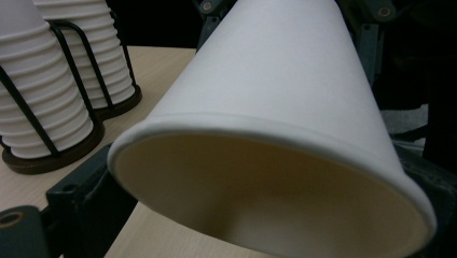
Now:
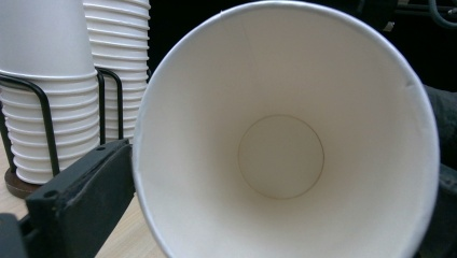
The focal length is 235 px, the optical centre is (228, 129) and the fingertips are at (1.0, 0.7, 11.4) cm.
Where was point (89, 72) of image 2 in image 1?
[39, 25]
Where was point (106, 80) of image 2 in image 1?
[65, 33]
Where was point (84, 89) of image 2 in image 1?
[41, 47]
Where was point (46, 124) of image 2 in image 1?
[14, 95]
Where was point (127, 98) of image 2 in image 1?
[98, 50]
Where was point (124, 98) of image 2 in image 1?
[94, 51]
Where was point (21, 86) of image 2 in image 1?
out of view
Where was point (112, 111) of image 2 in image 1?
[86, 68]
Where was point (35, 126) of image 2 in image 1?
[3, 99]
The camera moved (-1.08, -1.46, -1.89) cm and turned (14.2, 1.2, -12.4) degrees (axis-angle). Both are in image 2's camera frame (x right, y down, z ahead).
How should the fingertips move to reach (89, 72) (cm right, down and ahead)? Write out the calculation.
In image 1: (39, 25)
Lens distortion: small
Corrected for the turn = (39, 25) rotated by (-14.2, -1.2, 12.4) degrees = (67, 53)
Shift in x = 67 − 89 = -22 px
Pixels from centre = 67 − 228 = -161 px
Depth = (focal length × move right − pixels from centre × move ahead) / shift = (235 × (-1.08) − (-161) × (-1.89)) / (-22) = (-253.8 − 304.29) / (-22) = -558.09 / (-22) = 25.4 cm
Right of the camera ≈ -15.2 cm
Down from the camera ≈ -6.2 cm
From the fingertips = (right, down, depth) − fingertips = (-15.2, -6.2, 25.4) − (1.0, 0.7, 11.4) = (-16.2, -6.9, 14.0) cm
Would the fingertips close on that exact spot? no
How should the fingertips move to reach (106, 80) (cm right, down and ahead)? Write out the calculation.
In image 1: (65, 33)
Lens distortion: small
Corrected for the turn = (65, 33) rotated by (-14.2, -1.2, 12.4) degrees = (88, 65)
Shift in x = 88 − 106 = -18 px
Pixels from centre = 88 − 228 = -140 px
Depth = (focal length × move right − pixels from centre × move ahead) / shift = (235 × (-1.08) − (-140) × (-1.89)) / (-18) = (-253.8 − 264.6) / (-18) = -518.4 / (-18) = 28.8 cm
Right of the camera ≈ -15.2 cm
Down from the camera ≈ -6.1 cm
From the fingertips = (right, down, depth) − fingertips = (-15.2, -6.1, 28.8) − (1.0, 0.7, 11.4) = (-16.2, -6.8, 17.4) cm
Would the fingertips close on that exact spot? no
